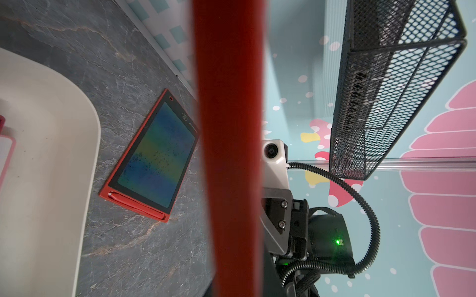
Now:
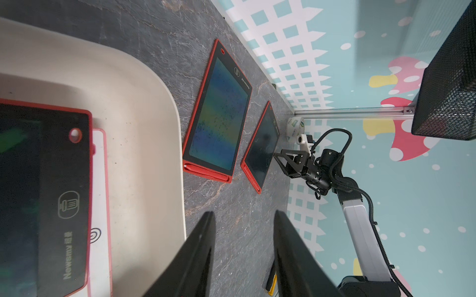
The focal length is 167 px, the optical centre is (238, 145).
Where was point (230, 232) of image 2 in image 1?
[161, 284]
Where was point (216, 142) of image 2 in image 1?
[154, 176]
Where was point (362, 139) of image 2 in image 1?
[305, 188]
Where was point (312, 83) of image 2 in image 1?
hidden
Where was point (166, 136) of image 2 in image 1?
[82, 149]
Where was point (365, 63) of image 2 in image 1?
[293, 122]
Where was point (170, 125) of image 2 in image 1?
[88, 139]
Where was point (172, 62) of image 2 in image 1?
[116, 98]
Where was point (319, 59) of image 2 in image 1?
hidden
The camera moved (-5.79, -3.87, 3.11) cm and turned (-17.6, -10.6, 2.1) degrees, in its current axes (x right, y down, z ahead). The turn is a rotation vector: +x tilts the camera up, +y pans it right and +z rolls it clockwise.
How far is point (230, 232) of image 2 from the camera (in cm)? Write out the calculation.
Same point in image 1: (161, 284)
Lens distortion: small, but non-square pixels can throw off triangulation
Depth by eye ≈ 37.7 cm
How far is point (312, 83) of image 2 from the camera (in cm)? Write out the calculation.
Same point in image 1: hidden, so can't triangulate
Depth by eye ≈ 55.4 cm
